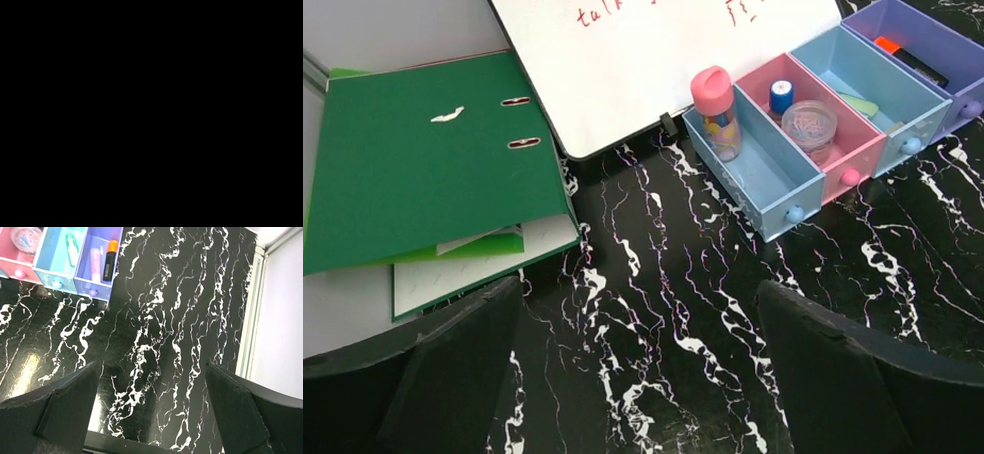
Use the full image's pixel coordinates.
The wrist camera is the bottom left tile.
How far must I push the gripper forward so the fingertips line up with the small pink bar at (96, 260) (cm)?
35.1
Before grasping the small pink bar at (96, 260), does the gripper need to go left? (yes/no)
Yes.
